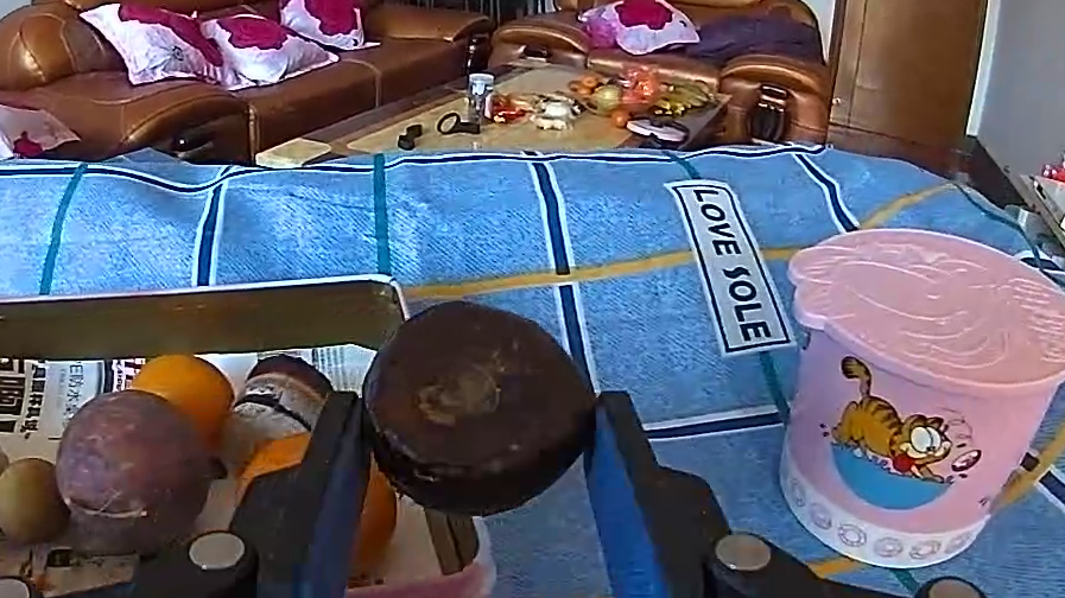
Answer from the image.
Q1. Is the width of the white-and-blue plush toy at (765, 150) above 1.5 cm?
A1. Not found.

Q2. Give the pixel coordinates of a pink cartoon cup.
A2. (927, 401)

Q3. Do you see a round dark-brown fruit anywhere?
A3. Yes.

